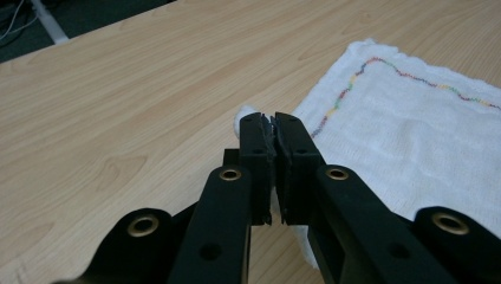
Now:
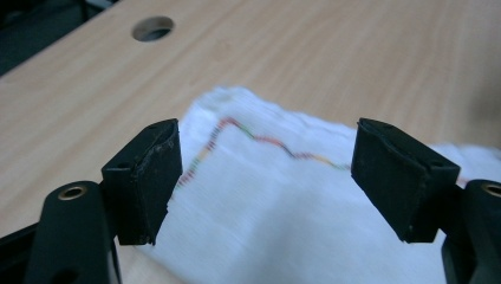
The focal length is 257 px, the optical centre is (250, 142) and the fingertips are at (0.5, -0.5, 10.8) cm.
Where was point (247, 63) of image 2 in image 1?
[388, 29]
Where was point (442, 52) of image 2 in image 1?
out of view
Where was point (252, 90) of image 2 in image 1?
[395, 46]
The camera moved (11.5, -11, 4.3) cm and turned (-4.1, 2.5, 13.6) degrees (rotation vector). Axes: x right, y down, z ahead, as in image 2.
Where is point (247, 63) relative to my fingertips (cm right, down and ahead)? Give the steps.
Match in image 1: (388, 29)
Lens distortion: small
With the camera's turn undone = (388, 29) rotated by (4.1, -2.5, -13.6) degrees = (346, -20)
Shift in x = 346 - 247 = 99 px
Pixels from centre = 346 - 250 = 96 px
Depth = (focal length · move right - pixels from centre · move ahead) / shift = (257 · 11.5 - 96 · 4.3) / 99 = (2955.5 - 412.8) / 99 = 2542.7 / 99 = 25.7 cm
Right of the camera = (x - centre x) · depth / focal length = (247 - 250) · 25.7 / 257 = -0.3 cm
Down from the camera = (y - centre y) · depth / focal length = (63 - 142) · 25.7 / 257 = -7.9 cm
From the fingertips = (right, down, depth) - fingertips = (-0.3, -7.9, 25.7) - (0.5, -0.5, 10.8) = (-0.8, -7.4, 14.9) cm
If I closed now, would that point be between the fingertips? no
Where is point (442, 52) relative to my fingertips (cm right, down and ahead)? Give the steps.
Match in image 1: out of view, so can't triangulate
Depth ≈ 24.4 cm
Right of the camera ≈ 18.4 cm
Down from the camera ≈ -8.6 cm
From the fingertips = (right, down, depth) - fingertips = (18.4, -8.6, 24.4) - (0.5, -0.5, 10.8) = (17.9, -8.1, 13.6) cm
If I closed now, would that point be between the fingertips? no
